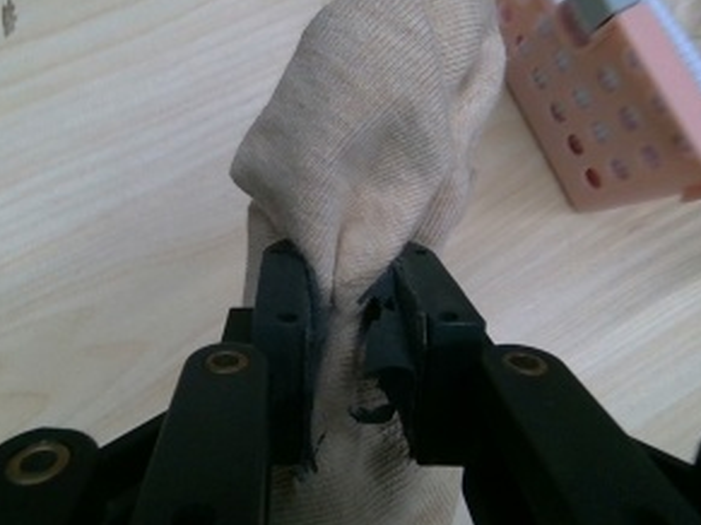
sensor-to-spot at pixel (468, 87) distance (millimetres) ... 115
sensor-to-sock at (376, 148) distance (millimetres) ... 97
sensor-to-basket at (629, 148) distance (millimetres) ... 191
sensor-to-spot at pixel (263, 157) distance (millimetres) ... 105
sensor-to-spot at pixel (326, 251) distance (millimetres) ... 95
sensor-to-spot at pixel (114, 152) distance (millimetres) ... 203
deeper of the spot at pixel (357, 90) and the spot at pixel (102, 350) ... spot at pixel (102, 350)
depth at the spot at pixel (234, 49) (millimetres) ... 216
